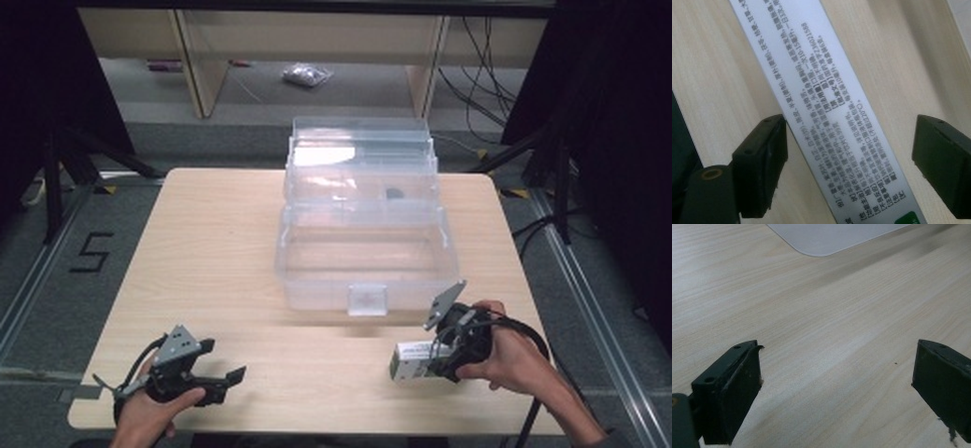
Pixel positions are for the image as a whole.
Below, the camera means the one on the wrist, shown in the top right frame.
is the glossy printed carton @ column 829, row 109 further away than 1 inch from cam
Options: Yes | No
Yes
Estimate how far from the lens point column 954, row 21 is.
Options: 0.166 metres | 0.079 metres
0.166 metres
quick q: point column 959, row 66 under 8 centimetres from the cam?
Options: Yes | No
No
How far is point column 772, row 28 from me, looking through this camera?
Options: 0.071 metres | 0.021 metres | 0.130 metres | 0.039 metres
0.071 metres
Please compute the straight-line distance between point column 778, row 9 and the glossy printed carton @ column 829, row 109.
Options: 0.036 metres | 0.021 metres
0.036 metres
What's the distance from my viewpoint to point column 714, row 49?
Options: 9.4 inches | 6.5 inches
6.5 inches
